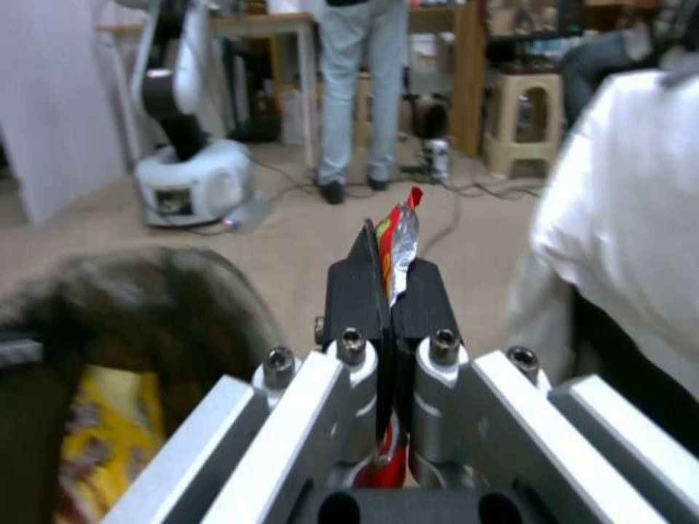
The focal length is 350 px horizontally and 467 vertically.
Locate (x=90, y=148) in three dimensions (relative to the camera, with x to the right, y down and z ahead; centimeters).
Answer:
(-147.1, -49.2, 197.6)

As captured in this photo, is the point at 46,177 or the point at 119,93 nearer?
the point at 46,177

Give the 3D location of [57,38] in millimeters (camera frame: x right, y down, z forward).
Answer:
(-1489, -859, 1775)

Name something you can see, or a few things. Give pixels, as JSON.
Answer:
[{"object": "red-and-silver wrapper", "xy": [400, 243]}]

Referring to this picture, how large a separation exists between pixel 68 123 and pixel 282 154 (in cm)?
117.7

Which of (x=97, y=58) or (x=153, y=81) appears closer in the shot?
(x=153, y=81)

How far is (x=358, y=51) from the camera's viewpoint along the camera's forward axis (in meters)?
1.54

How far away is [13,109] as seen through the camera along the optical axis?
1.56 metres

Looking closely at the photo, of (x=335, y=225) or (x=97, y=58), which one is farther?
(x=97, y=58)

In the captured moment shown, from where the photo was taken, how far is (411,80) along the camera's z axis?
2.68m

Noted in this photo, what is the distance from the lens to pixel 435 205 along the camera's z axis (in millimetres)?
1651

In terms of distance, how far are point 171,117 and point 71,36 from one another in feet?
3.20

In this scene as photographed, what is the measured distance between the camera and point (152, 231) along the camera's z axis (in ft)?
5.13

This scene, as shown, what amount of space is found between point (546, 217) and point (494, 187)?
132.9 centimetres

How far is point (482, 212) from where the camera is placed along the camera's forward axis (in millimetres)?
1567

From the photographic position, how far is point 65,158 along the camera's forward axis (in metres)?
1.82

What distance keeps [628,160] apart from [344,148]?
1.29 metres

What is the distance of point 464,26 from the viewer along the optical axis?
83.29 inches
